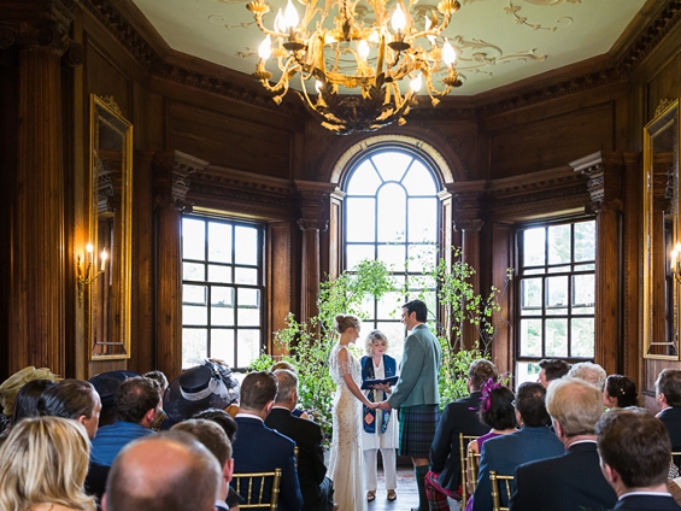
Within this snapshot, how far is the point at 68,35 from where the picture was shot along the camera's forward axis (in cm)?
632

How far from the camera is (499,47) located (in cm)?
845

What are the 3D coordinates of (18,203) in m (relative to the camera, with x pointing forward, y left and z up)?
(5.93, 2.17, 0.36)

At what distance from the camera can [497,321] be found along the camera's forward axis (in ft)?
32.3

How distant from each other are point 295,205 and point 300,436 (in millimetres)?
5883

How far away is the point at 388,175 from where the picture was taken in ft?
34.7

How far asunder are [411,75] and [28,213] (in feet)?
9.03

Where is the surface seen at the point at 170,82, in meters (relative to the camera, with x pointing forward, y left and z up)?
(8.79, 1.72, 1.75)

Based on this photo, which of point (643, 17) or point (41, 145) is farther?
point (643, 17)

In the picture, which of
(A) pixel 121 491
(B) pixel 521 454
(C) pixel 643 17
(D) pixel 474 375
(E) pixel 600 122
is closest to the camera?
(A) pixel 121 491

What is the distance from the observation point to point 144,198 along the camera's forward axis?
8248 mm

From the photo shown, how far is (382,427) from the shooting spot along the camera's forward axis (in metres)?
7.03

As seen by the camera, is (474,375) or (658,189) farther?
(658,189)

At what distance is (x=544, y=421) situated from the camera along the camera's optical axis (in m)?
3.75

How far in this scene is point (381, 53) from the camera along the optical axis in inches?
180

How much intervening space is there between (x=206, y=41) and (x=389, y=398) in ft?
13.2

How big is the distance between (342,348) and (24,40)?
123 inches

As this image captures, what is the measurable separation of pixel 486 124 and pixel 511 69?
1088mm

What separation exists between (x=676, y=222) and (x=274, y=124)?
495cm

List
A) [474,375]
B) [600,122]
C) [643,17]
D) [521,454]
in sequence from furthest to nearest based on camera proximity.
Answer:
[600,122]
[643,17]
[474,375]
[521,454]

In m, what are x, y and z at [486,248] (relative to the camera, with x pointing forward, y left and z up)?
(10.01, -1.71, 0.08)

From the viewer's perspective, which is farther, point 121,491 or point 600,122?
point 600,122

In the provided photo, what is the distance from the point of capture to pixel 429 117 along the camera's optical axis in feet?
33.6
